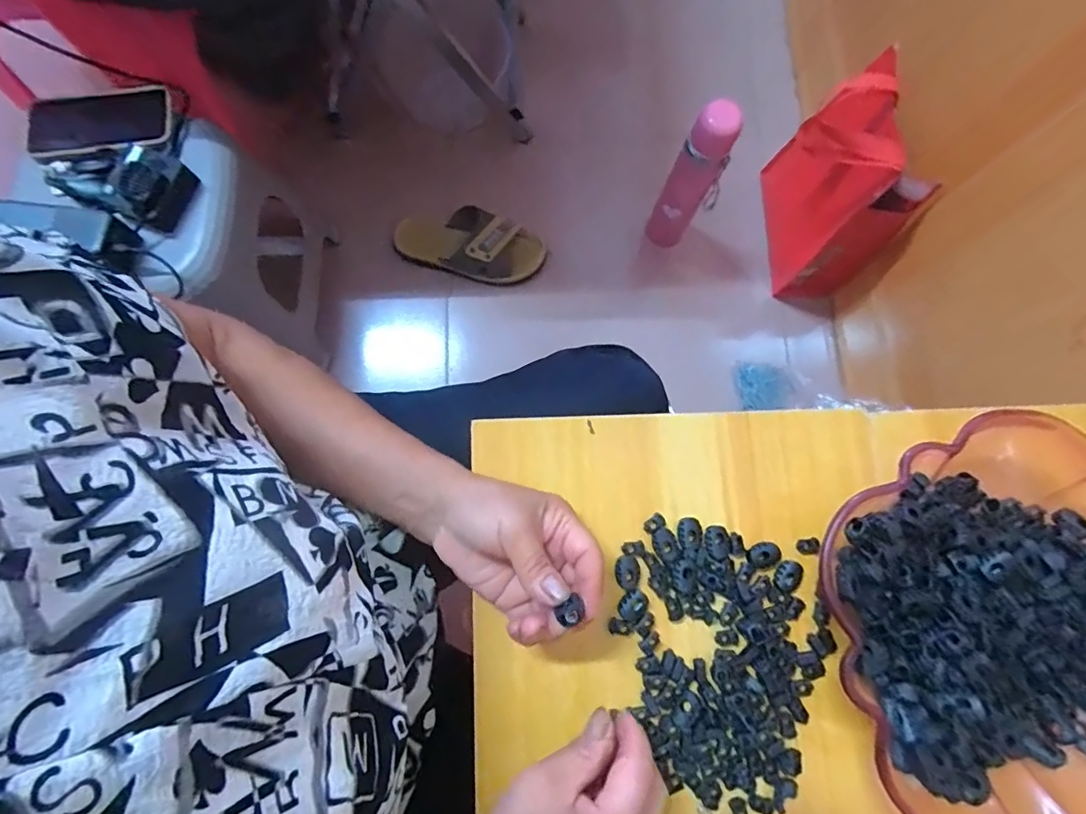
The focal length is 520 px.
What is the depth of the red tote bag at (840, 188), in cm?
82.5
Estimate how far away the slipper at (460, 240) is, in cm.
91.3
